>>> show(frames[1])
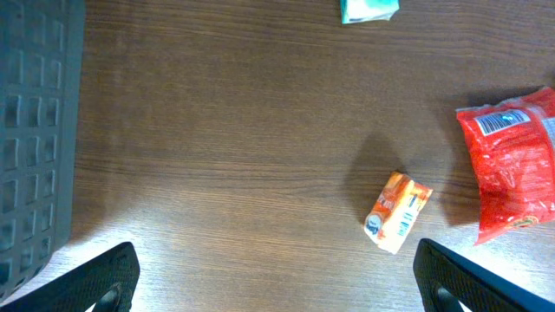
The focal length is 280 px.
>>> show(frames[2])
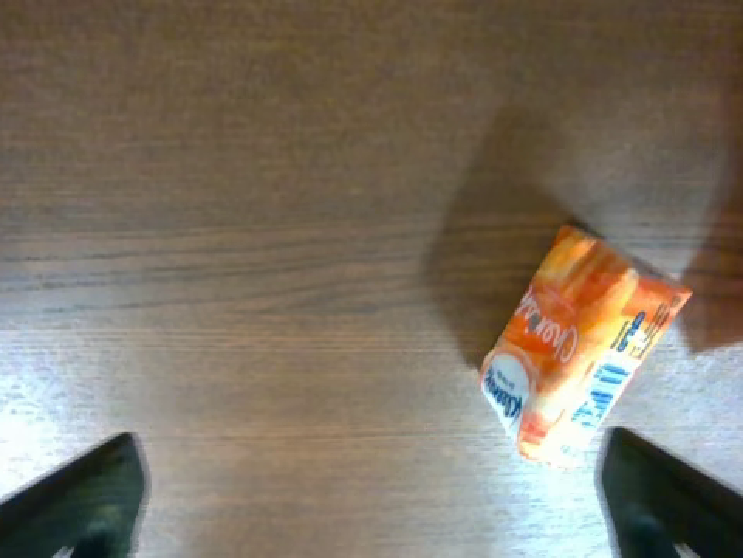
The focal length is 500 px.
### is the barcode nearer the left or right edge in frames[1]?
right

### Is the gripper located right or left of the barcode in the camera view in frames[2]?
left

